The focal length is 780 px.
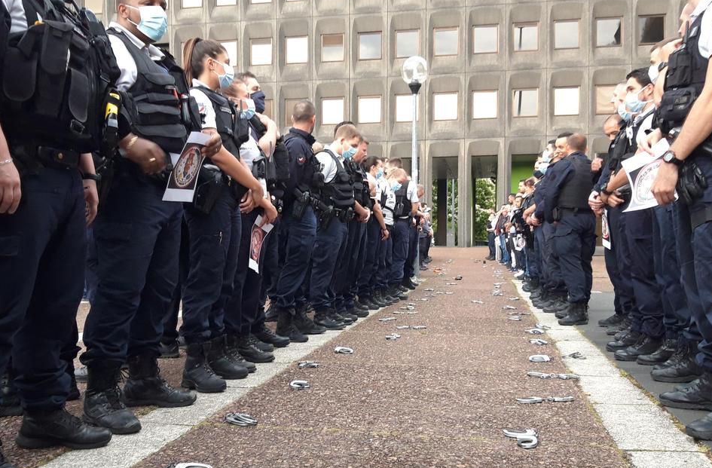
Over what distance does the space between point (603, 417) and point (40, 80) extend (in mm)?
3114

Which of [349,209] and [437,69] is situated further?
[437,69]

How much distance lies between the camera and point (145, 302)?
413cm

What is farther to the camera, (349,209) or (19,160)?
(349,209)

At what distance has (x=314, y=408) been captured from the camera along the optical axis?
13.5 feet

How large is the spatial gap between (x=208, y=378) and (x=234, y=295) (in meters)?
0.93

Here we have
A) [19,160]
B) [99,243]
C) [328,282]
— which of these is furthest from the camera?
[328,282]

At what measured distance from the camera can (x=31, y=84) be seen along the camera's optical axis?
9.40 feet

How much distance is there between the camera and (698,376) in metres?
5.02

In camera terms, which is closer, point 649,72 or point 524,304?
point 649,72

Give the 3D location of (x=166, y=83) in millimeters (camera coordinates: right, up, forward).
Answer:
(-960, 765, 3914)

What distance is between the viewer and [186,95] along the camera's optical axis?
13.7 feet

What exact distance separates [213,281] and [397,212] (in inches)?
322

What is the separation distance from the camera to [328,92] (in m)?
35.5

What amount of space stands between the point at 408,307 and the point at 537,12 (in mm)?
26114

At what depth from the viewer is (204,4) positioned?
118 ft

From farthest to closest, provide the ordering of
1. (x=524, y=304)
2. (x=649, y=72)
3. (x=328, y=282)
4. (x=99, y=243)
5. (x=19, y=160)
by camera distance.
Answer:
(x=524, y=304), (x=328, y=282), (x=649, y=72), (x=99, y=243), (x=19, y=160)

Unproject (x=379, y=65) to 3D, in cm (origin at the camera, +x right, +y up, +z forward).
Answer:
(105, 756, 3491)

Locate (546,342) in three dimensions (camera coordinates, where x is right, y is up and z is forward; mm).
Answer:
(1677, -953, 6967)

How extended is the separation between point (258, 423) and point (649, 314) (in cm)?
361

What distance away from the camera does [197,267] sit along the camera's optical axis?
15.5ft

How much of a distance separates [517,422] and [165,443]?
5.58ft

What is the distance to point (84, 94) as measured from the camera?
3058 millimetres
